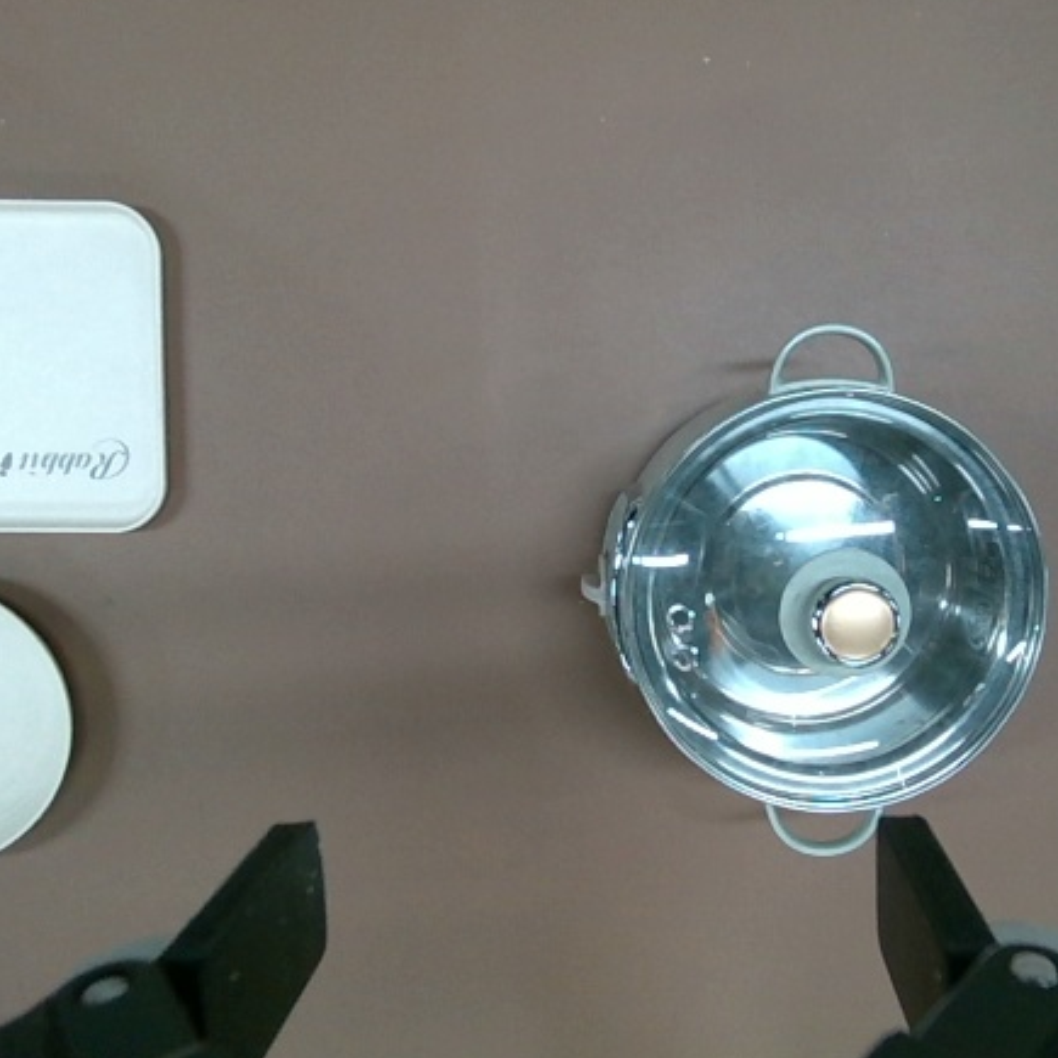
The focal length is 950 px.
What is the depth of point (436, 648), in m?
0.656
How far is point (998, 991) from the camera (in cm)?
10.0
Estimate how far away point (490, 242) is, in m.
0.636
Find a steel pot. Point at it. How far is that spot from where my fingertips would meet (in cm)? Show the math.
Where the fingertips would meet: pixel (600, 835), depth ≈ 16.4 cm
Steel pot: pixel (815, 587), depth ≈ 48.9 cm
Ahead = object depth - fingertip depth = 48.9 - 16.4 = 32.5 cm
Right of the fingertips ≈ 9.0 cm
Down from the fingertips ≈ -1.1 cm
Total distance = √(ahead² + right² + down²) = √(32.5² + 9.0² + (-1.1)²) = 33.7 cm
